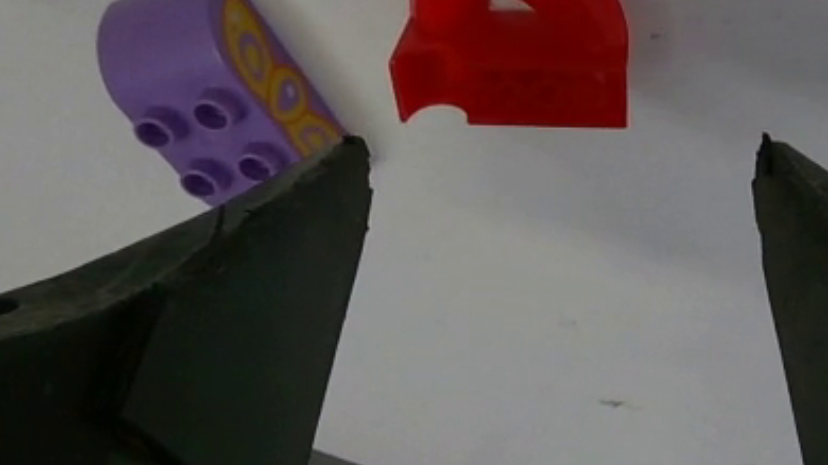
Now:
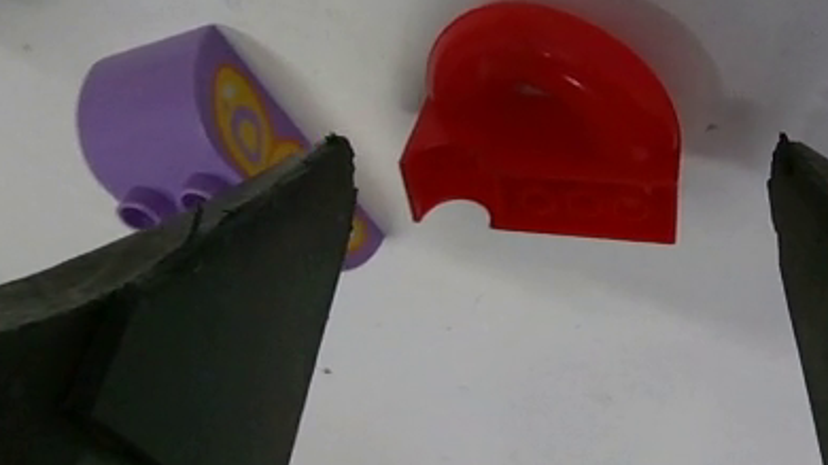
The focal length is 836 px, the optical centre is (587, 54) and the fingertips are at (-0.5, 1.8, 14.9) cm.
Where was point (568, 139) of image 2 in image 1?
[534, 35]
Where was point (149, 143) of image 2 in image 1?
[164, 66]
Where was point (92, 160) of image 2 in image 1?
[111, 86]
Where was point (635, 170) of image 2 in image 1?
[591, 61]
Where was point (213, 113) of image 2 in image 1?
[223, 34]
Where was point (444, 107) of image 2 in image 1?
[426, 17]
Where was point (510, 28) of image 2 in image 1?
out of view
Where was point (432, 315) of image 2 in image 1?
[415, 241]
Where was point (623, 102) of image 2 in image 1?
out of view
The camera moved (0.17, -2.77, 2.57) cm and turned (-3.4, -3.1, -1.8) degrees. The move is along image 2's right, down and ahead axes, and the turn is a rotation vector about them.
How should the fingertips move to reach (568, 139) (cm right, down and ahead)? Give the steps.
In image 1: (534, 35)
Lens distortion: small
With the camera's turn undone = (534, 35) rotated by (3.4, 3.1, 1.8) degrees = (581, -16)
Parallax in y = -16 - 139 = -155 px
Pixels from centre = -16 - 54 = -70 px
Depth = (focal length × move down - pixels from centre × move ahead) / parallax = (836 × (-2.77) - (-70) × 2.57) / (-155) = (-2315.72 - (-179.9)) / (-155) = -2135.82 / (-155) = 13.8 cm
Right of the camera = (x - centre x) × depth / focal length = (568 - 587) × 13.8 / 836 = -0.3 cm
Down from the camera = (y - centre y) × depth / focal length = (139 - 54) × 13.8 / 836 = 1.4 cm
Offset = (right, down, depth) - fingertips = (-0.3, 1.4, 13.8) - (-0.5, 1.8, 14.9) = (0.2, -0.4, -1.1) cm
Would closing now pinch that exact spot? maybe
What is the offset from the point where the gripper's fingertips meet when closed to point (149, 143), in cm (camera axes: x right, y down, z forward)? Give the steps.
In image 1: (164, 66)
Lens distortion: small
With the camera's turn undone = (164, 66) rotated by (3.4, 3.1, 1.8) degrees = (219, 4)
Parallax in y = 4 - 143 = -139 px
Pixels from centre = 4 - 54 = -50 px
Depth = (focal length × move down - pixels from centre × move ahead) / parallax = (836 × (-2.77) - (-50) × 2.57) / (-139) = (-2315.72 - (-128.5)) / (-139) = -2187.22 / (-139) = 15.7 cm
Right of the camera = (x - centre x) × depth / focal length = (149 - 587) × 15.7 / 836 = -8.2 cm
Down from the camera = (y - centre y) × depth / focal length = (143 - 54) × 15.7 / 836 = 1.7 cm
Offset = (right, down, depth) - fingertips = (-8.2, 1.7, 15.7) - (-0.5, 1.8, 14.9) = (-7.7, -0.1, 0.8) cm
Would closing now pinch that exact spot? no
